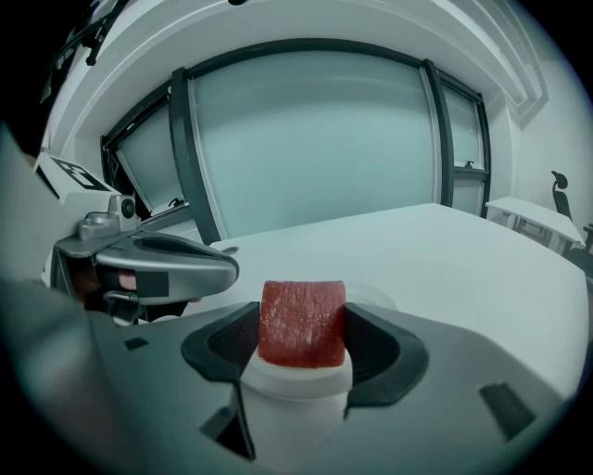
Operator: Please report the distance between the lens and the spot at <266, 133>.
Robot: 64.2 centimetres
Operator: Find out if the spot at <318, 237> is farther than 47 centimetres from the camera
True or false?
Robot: false
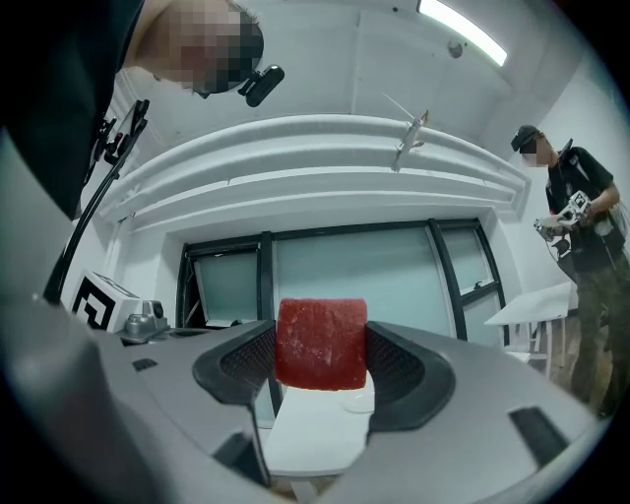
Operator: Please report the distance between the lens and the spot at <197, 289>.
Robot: 133.5 centimetres
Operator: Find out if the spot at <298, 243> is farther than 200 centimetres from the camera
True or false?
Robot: false
